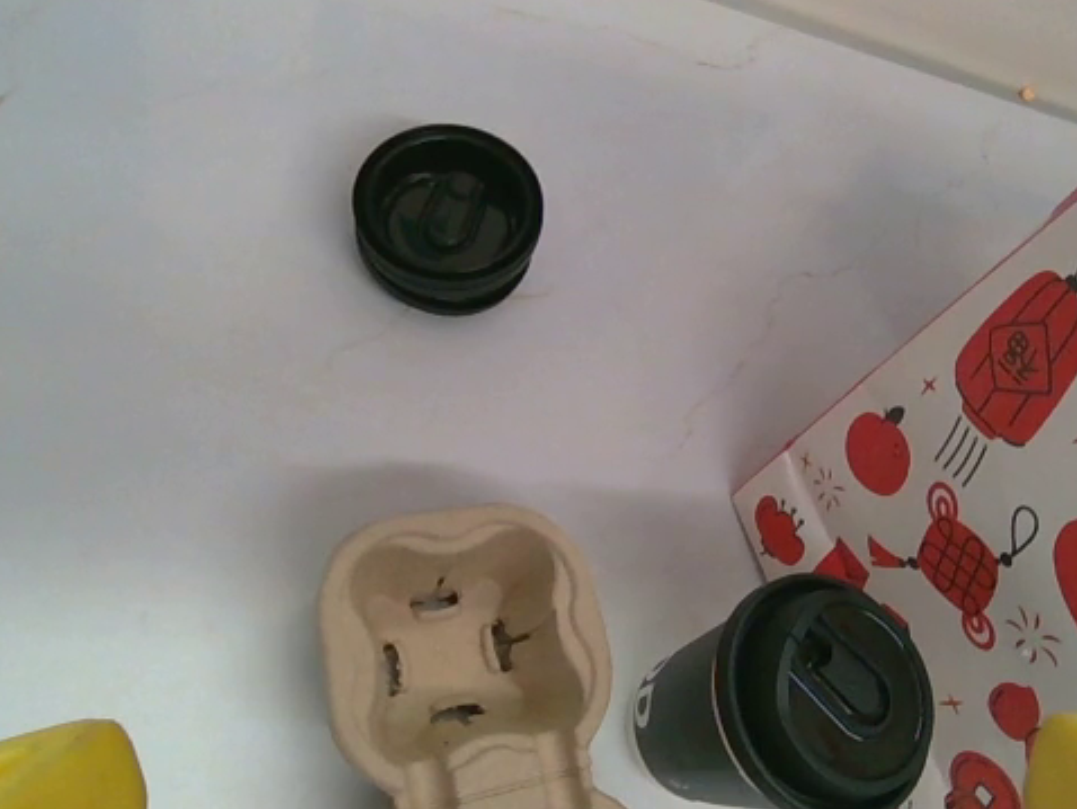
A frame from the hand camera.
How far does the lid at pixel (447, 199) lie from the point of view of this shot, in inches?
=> About 17.2 inches
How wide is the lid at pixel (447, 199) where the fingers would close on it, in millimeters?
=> About 87 millimeters
